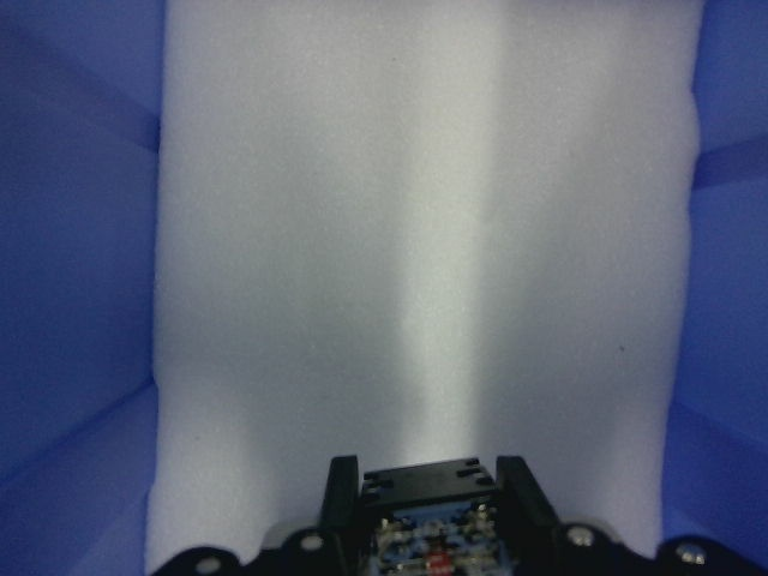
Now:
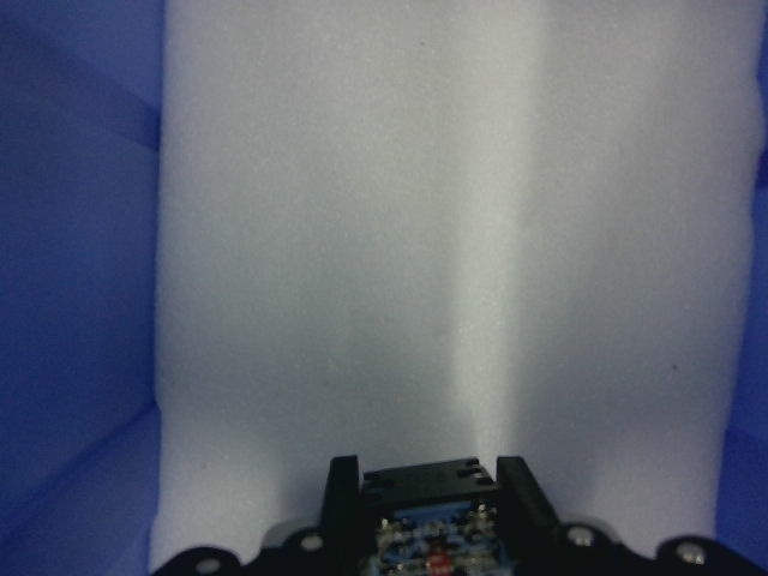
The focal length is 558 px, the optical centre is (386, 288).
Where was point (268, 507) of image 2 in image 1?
[255, 475]
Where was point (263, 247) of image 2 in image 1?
[251, 240]
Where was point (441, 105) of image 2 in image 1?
[410, 113]
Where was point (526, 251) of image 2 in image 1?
[487, 244]
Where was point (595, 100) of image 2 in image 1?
[548, 109]
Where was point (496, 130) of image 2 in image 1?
[460, 136]
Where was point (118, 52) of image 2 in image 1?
[124, 66]
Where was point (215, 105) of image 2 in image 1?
[209, 112]
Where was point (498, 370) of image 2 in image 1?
[463, 351]
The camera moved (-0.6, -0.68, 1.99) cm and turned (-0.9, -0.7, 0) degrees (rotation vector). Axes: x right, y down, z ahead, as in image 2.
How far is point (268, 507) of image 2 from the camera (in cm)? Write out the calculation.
In image 1: (255, 475)
Lens distortion: small
Without the rotation = (255, 475) rotated by (0.9, 0.7, 0) degrees = (263, 465)
Shift in y = 465 - 507 = -42 px
Pixels from centre = 465 - 288 = 177 px
Depth = (focal length * move down - pixels from centre * move ahead) / shift = (558 * (-0.68) - 177 * 1.99) / (-42) = (-379.44 - 352.23) / (-42) = -731.67 / (-42) = 17.4 cm
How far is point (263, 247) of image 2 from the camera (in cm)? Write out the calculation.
In image 1: (251, 240)
Lens distortion: small
Without the rotation = (251, 240) rotated by (0.9, 0.7, 0) degrees = (258, 231)
Shift in y = 231 - 247 = -16 px
Pixels from centre = 231 - 288 = -57 px
Depth = (focal length * move down - pixels from centre * move ahead) / shift = (558 * (-0.68) - (-57) * 1.99) / (-16) = (-379.44 - (-113.43)) / (-16) = -266.01 / (-16) = 16.6 cm
